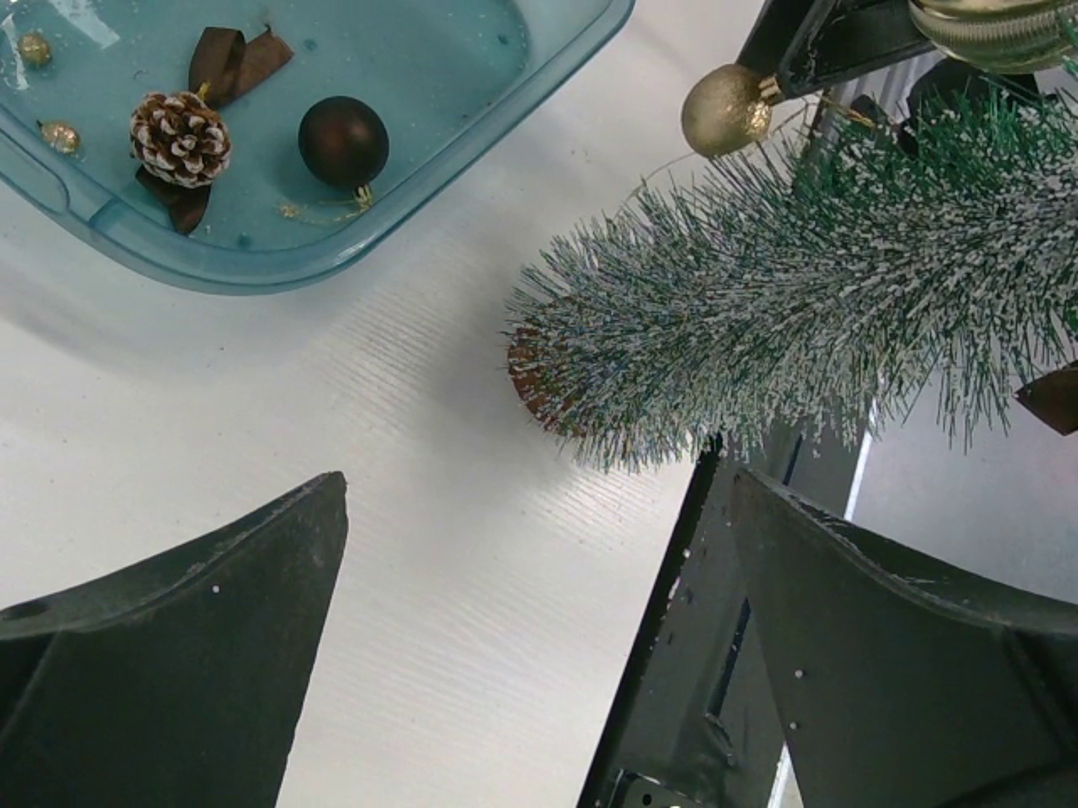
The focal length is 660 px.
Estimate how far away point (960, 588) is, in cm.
8.1
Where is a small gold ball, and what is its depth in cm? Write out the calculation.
Position in the image: (725, 113)
Opposite edges: (683, 128), (762, 94)
Size in the image = sqrt((762 - 683)^2 + (128 - 94)^2) = 86 px
Real size ≈ 3.5 cm
Depth = focal length * real size / size in the image = 660 * 3.5 / 86 = 26.9 cm
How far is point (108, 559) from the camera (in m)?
0.29
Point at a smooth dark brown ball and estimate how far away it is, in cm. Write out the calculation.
Position in the image: (342, 133)
Opposite edges: (312, 172), (373, 112)
Size in the image = sqrt((373 - 312)^2 + (172 - 112)^2) = 86 px
Real size ≈ 4.6 cm
Depth = focal length * real size / size in the image = 660 * 4.6 / 86 = 35.3 cm
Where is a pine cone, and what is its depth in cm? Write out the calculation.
Position in the image: (181, 143)
Opposite edges: (180, 93), (180, 184)
Size in the image = 184 - 93 = 91 px
Real size ≈ 4.2 cm
Depth = focal length * real size / size in the image = 660 * 4.2 / 91 = 30.5 cm
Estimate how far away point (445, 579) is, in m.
0.36
